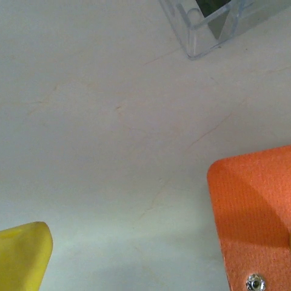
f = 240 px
In the wrist cam view, is the snap button located at (x=252, y=282) up or down from where the gripper points, and by how much? A rough figure will do.
=> Move 36mm down.
With respect to the gripper, is the snap button located at (x=252, y=282) located on the left or on the right?
=> Pretty sure it's right.
